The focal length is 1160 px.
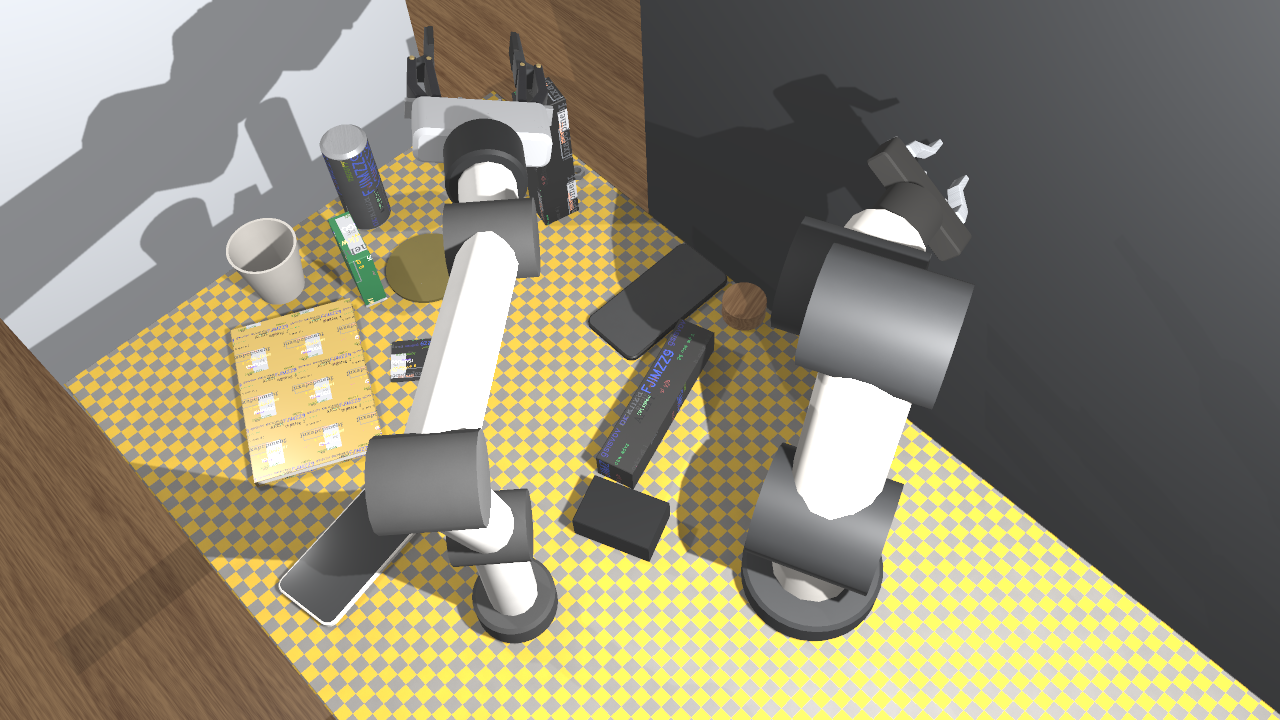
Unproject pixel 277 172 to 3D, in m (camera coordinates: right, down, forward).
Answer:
(-0.502, -0.260, 1.605)

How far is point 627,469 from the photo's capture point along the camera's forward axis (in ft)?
3.870

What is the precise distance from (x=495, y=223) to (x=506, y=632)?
1.418 feet

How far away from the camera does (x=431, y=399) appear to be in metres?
0.735

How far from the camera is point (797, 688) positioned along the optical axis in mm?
1095

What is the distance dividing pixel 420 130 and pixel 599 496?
0.415 m

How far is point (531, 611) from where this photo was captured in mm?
1106

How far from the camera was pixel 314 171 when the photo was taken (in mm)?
1656

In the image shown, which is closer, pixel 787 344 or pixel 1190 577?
pixel 787 344

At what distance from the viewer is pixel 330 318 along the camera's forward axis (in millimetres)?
1320

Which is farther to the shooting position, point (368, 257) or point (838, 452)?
point (368, 257)

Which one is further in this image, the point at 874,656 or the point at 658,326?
the point at 658,326

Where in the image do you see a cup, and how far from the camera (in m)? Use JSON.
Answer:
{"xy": [266, 253], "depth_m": 1.350}

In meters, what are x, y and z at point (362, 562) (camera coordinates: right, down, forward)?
(-0.279, 0.204, 1.166)

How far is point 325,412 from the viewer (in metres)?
1.255

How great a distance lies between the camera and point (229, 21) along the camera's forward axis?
139.5 centimetres

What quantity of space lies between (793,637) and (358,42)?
0.981 m

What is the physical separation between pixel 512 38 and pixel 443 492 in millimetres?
557
